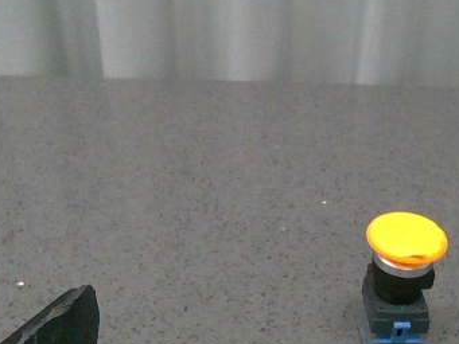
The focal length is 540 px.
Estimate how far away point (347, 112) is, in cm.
60.9
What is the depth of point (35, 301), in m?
0.32
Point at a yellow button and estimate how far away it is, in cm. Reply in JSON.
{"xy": [405, 238], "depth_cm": 26.1}
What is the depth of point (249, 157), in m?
0.50
